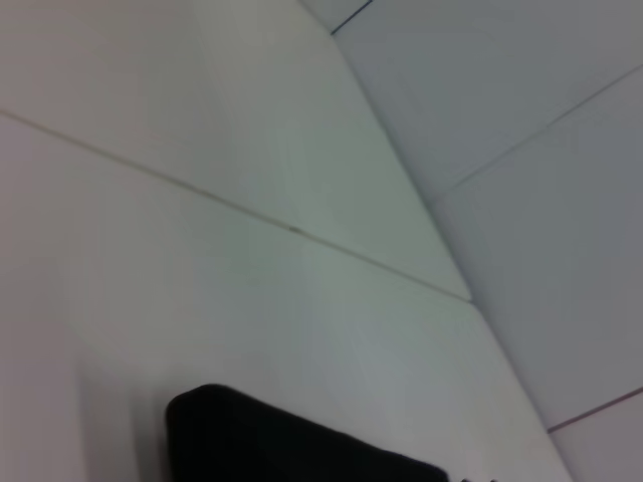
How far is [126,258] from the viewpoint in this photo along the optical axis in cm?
31.2

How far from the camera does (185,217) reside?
14.86 inches

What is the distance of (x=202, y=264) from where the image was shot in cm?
36.4

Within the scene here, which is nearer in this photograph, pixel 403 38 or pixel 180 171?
pixel 180 171

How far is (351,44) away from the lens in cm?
98.8

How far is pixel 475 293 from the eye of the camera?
2.750 ft

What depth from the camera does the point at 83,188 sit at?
12.50 inches

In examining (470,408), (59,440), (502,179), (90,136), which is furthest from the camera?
(502,179)

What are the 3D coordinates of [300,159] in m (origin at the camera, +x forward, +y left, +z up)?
(0.597, 0.013, 0.083)

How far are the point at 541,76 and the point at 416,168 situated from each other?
205 mm

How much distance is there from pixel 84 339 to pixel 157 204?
11.8 cm

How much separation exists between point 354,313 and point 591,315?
40.3cm

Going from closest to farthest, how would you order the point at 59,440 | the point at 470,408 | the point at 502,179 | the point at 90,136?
the point at 59,440 < the point at 90,136 < the point at 470,408 < the point at 502,179

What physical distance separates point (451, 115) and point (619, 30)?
0.231 metres

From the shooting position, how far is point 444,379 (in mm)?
584

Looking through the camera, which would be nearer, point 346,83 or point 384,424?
point 384,424

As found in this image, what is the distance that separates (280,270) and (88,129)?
160 mm

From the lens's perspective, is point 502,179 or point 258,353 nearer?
point 258,353

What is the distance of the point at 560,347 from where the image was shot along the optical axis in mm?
773

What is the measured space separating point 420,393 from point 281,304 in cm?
17.7

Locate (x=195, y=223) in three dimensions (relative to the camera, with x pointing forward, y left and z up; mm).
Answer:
(383, 75, 13)

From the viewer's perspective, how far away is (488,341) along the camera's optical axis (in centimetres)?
78.6

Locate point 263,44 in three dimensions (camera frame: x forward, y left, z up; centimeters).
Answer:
(70.2, 5.8, 22.8)
